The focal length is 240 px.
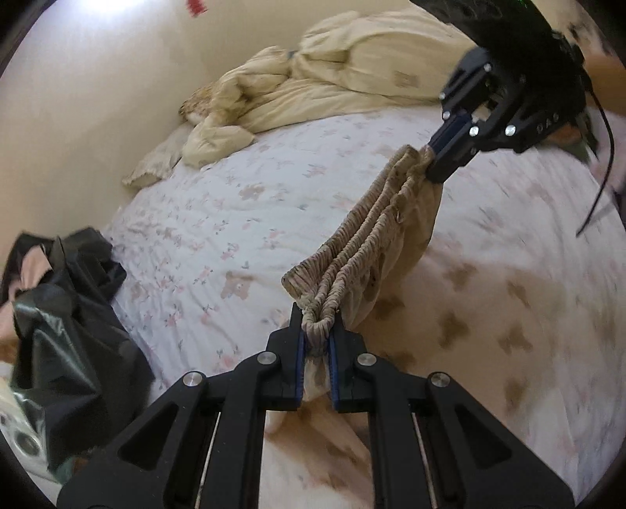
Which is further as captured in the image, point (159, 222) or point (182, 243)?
point (159, 222)

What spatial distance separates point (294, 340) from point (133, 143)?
56.79 inches

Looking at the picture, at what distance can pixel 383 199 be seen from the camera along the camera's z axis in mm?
150

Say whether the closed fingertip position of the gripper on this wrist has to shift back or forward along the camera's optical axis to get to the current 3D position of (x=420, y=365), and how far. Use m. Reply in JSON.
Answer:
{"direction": "forward", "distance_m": 0.104}

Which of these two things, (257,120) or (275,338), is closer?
(275,338)

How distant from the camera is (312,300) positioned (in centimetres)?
12.2

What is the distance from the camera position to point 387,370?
6.9 cm

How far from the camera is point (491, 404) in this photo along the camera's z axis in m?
0.173

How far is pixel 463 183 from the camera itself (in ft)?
1.193

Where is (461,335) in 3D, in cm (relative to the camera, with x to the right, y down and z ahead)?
(17.4, 10.0, 23.7)

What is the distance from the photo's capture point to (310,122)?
2.302 ft

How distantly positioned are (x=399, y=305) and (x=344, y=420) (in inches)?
6.18

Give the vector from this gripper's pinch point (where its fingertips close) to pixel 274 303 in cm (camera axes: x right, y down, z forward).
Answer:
(-5.9, 4.2, 21.7)

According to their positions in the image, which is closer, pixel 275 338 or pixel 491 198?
pixel 275 338

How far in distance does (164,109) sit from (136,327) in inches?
50.25

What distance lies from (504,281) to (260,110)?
882mm

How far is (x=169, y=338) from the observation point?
35.4 cm

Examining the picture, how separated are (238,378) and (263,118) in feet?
2.884

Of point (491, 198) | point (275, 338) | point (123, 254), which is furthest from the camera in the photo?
point (123, 254)

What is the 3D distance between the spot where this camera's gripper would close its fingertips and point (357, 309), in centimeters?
2.7

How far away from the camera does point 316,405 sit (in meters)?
0.237

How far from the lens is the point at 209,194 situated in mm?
635

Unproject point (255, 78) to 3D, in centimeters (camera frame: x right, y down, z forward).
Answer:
(-21.6, -62.9, 69.2)

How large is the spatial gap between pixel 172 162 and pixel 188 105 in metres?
0.390

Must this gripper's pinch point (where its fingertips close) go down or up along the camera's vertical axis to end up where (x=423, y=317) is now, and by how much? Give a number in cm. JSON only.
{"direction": "down", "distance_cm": 4.7}

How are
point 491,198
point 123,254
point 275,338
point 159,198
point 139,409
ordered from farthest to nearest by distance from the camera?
point 159,198 → point 123,254 → point 491,198 → point 139,409 → point 275,338

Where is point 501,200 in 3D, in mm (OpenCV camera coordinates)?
(322, -88, 318)
